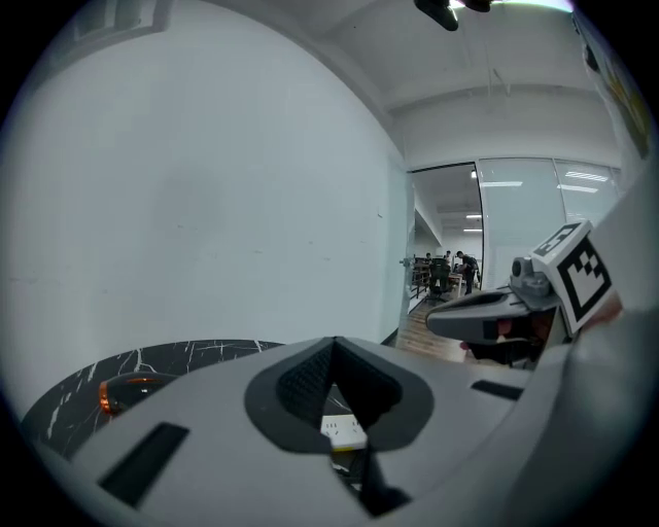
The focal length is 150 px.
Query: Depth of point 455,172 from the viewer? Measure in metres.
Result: 2.3 m
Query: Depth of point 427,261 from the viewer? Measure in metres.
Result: 3.5 m
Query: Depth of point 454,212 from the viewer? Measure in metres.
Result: 3.5 m
